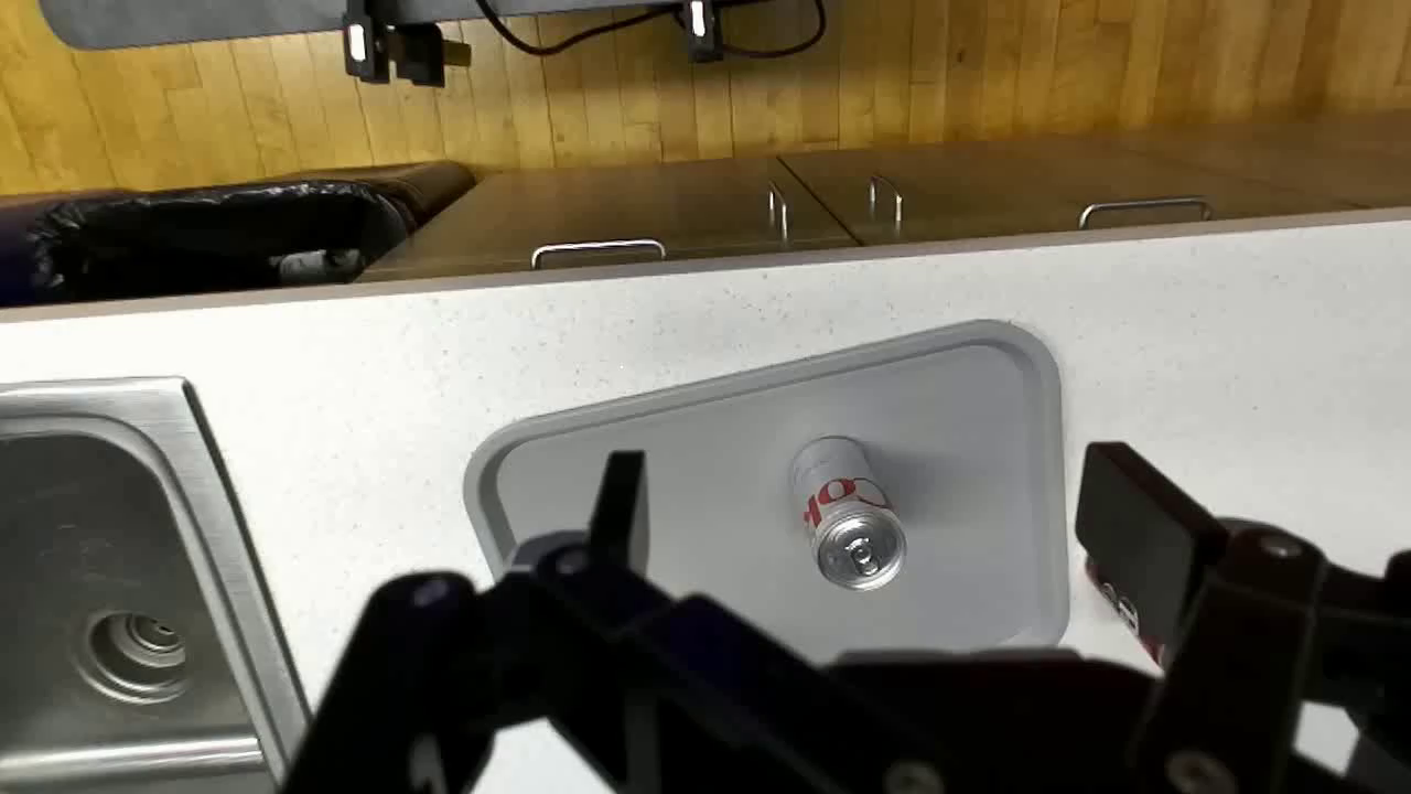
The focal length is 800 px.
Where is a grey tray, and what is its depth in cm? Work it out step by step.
Location: (970, 419)
Edge pixels: (470, 520), (1063, 480)
Size in pixels = √((1063 - 470)² + (520 - 480)²) = 594 px
Real size ≈ 42.0 cm
Depth = focal length · real size / size in pixels = 800 · 42.0 / 594 = 56.6 cm
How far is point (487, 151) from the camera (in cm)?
131.0
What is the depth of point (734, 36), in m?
1.259
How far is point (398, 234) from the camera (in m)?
0.871
